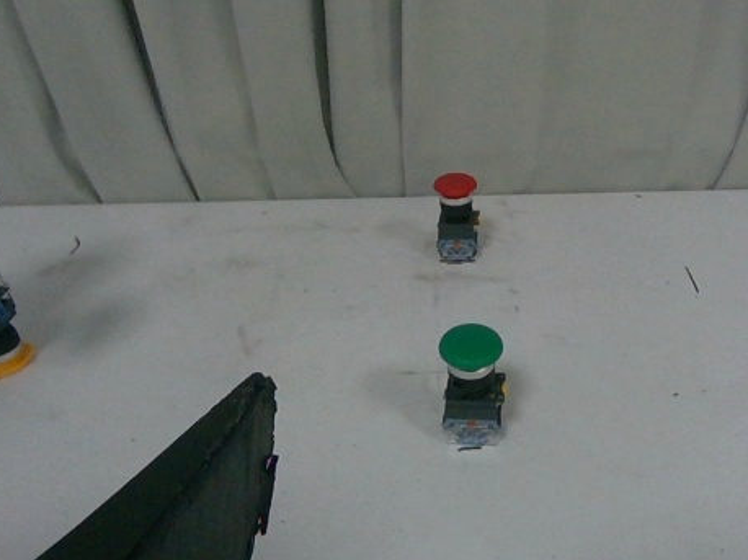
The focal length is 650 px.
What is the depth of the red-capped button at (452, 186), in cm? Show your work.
True size ≈ 3.6 cm
Endpoints: (435, 186), (476, 186)
Apparent size = 476 - 435 = 41 px
Distance from the camera = focal length × true size / apparent size = 650 × 3.6 / 41 = 57.1 cm
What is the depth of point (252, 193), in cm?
70.3
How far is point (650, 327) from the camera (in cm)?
51.1
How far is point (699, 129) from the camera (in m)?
0.648
